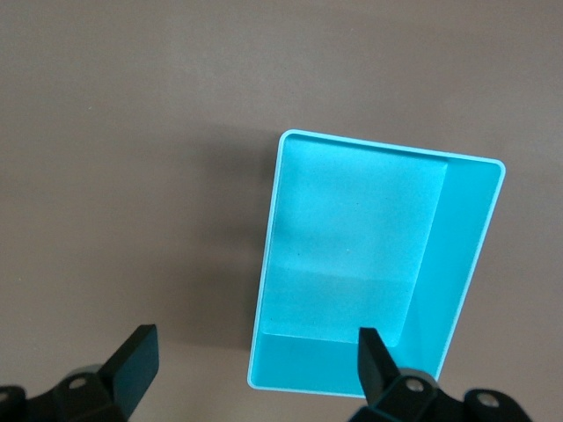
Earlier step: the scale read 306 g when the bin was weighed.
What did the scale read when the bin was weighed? 306 g
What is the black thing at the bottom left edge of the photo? A gripper finger
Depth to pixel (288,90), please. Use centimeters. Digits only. 42.5
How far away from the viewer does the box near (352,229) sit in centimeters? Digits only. 47.8
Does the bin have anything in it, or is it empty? The bin is empty.
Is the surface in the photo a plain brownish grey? Yes, it is
